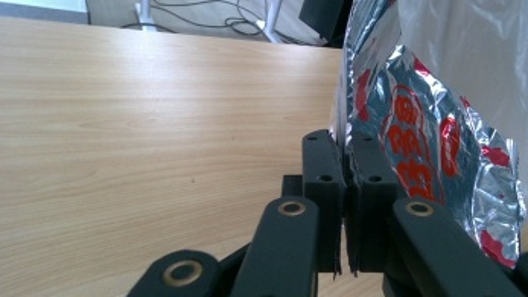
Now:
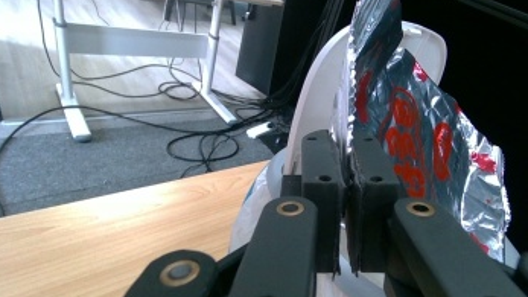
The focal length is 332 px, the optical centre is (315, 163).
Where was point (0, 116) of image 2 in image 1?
[89, 21]
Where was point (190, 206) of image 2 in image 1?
[294, 62]
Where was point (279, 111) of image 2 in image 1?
hidden
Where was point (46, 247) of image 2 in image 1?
[180, 55]
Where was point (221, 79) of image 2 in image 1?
[283, 23]
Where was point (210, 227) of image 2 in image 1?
[313, 80]
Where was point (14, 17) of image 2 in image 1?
out of view
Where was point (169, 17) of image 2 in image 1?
out of view
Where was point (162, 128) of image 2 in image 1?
hidden
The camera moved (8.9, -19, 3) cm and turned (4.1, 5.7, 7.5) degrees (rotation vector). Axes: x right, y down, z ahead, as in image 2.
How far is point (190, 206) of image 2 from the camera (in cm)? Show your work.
Match in image 1: (294, 62)
Lens distortion: small
Corrected for the turn = (294, 62) rotated by (-4.1, -5.7, -7.5) degrees = (250, 92)
Disparity in y = 92 - 206 = -114 px
Pixels from centre = 92 - 163 = -71 px
Depth = (focal length * move down - pixels from centre * move ahead) / disparity = (332 * (-19) - (-71) * 3) / (-114) = (-6308 - (-213)) / (-114) = -6095 / (-114) = 53.5 cm
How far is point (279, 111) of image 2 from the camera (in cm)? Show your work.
Match in image 1: hidden, so can't triangulate
Depth by eye ≈ 213.0 cm
